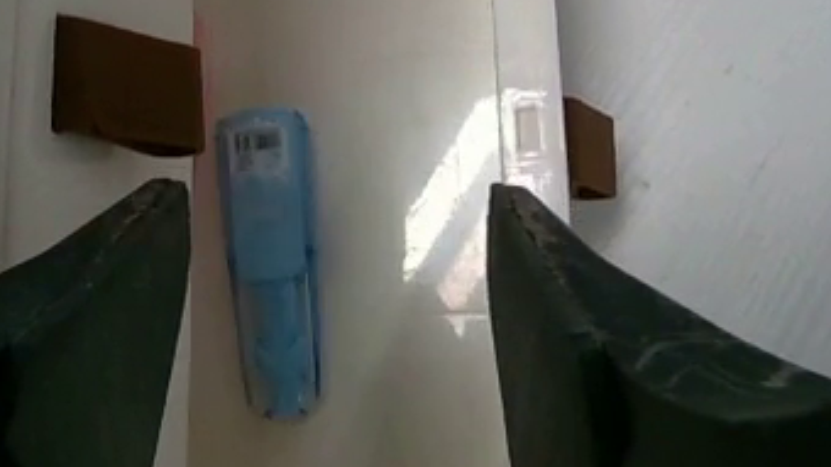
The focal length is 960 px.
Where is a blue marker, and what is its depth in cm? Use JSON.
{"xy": [265, 143], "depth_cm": 27.2}
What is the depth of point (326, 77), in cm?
29.4
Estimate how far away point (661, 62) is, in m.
0.28
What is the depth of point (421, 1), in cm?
29.6
